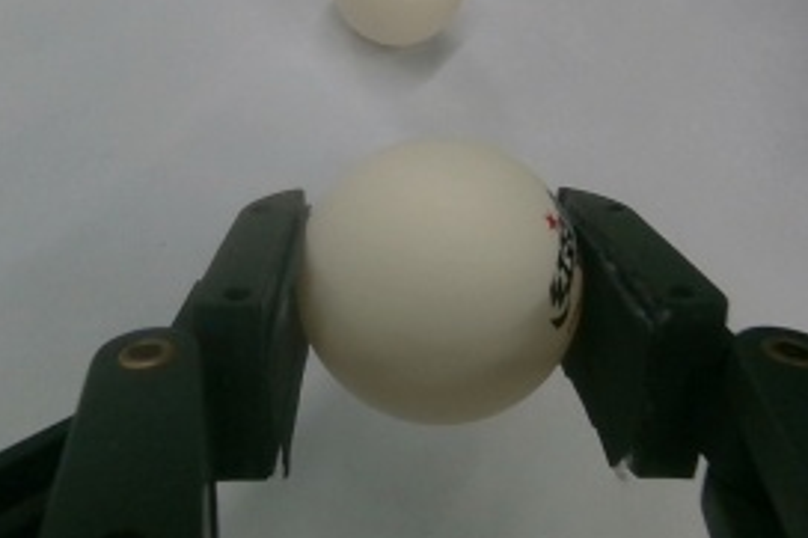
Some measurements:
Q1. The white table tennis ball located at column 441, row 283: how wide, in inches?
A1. 1.3 in.

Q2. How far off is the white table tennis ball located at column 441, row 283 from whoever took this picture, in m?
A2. 0.067 m.

